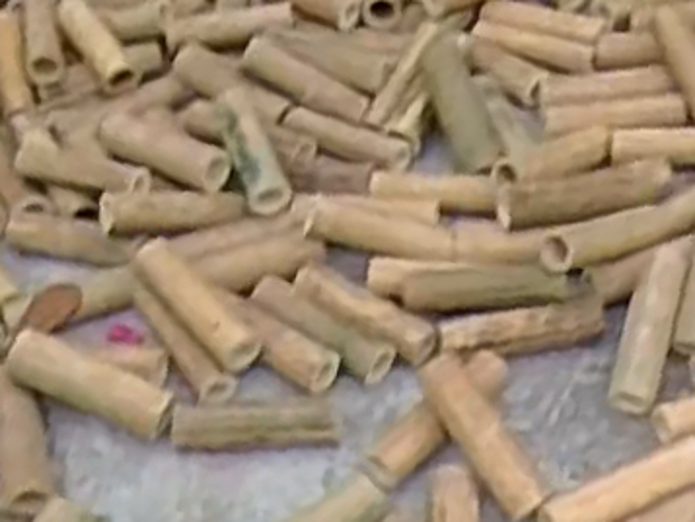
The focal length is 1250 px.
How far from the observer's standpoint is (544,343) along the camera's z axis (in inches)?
54.93

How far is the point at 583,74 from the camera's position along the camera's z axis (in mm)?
1699

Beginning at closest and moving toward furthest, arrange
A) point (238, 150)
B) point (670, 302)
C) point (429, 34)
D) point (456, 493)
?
point (456, 493)
point (670, 302)
point (238, 150)
point (429, 34)

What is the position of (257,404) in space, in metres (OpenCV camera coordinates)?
(-0.098, 0.157, 1.378)

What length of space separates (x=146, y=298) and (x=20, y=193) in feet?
0.931

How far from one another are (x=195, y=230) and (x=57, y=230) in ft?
0.655

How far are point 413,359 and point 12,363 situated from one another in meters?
0.442

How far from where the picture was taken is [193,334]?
1.400 meters

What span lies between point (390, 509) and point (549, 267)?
31.5 cm

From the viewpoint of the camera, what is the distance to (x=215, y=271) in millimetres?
1490

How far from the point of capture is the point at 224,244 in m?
1.505

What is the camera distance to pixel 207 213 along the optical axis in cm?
153.4

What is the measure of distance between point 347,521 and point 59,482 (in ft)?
1.053

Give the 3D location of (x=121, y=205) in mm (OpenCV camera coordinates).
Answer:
(-274, -67, 1528)

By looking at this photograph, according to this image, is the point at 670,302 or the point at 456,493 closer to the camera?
the point at 456,493

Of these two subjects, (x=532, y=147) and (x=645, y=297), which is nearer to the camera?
(x=645, y=297)

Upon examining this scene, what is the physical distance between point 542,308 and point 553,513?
0.253 m

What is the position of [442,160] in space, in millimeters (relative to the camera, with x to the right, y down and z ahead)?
(124, -130, 1624)

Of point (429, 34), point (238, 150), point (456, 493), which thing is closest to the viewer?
point (456, 493)

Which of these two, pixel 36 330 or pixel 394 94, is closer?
pixel 36 330

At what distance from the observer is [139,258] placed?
142.1cm

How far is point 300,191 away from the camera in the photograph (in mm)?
1563

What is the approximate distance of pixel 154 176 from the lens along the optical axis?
155.7 centimetres
